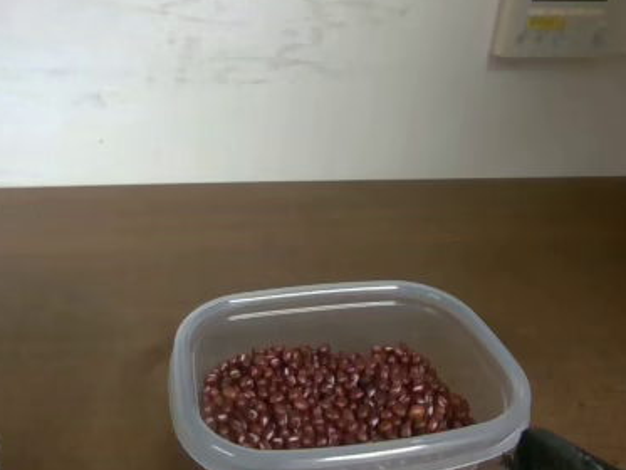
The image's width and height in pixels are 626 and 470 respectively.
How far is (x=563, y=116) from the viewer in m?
0.67

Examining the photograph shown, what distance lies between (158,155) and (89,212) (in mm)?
103

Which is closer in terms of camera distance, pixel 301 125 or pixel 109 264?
pixel 109 264

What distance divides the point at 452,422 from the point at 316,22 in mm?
425

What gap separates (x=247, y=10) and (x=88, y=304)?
32.7cm

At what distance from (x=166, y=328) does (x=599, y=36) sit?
0.54m

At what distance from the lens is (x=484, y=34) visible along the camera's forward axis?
601 mm

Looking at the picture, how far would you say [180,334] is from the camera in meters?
0.27

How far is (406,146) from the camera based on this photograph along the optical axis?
0.65 metres

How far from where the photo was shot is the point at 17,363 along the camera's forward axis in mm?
339

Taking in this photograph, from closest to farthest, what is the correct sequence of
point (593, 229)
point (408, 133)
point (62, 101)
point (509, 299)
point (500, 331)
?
point (500, 331)
point (509, 299)
point (62, 101)
point (593, 229)
point (408, 133)

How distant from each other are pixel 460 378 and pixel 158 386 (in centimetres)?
18.0

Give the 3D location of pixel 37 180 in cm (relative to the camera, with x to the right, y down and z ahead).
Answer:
(-30.6, -6.1, 57.8)

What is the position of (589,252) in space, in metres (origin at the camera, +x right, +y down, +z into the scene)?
(0.256, 0.017, 0.537)

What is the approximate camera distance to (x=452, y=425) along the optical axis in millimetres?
273

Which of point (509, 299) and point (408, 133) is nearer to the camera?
point (509, 299)

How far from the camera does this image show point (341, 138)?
2.054 feet

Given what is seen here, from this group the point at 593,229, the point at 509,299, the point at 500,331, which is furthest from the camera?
the point at 593,229

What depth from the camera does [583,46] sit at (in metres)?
0.62

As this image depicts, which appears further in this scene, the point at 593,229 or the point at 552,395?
the point at 593,229

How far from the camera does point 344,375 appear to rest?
0.29 m

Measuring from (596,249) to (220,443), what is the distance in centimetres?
45.2

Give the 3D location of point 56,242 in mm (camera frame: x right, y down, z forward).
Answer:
(-237, 7, 479)
